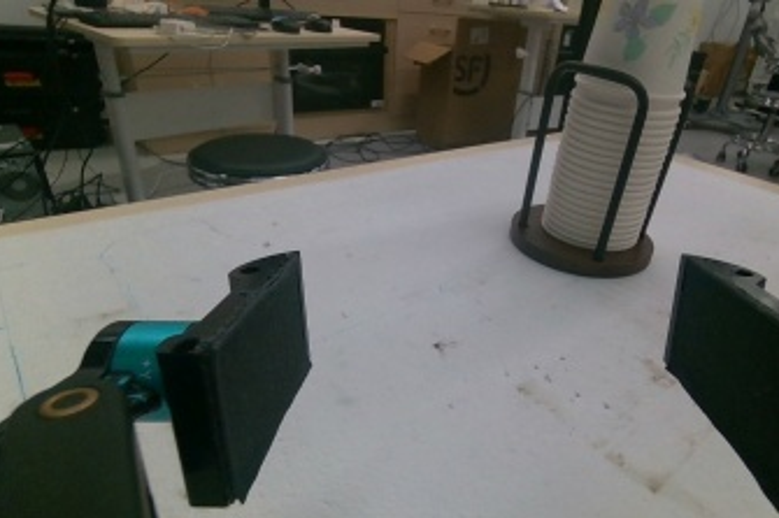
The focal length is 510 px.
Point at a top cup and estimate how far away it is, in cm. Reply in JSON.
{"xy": [642, 40], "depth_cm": 29.4}
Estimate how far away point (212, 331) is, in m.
0.073
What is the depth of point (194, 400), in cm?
6.9
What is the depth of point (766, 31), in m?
3.606
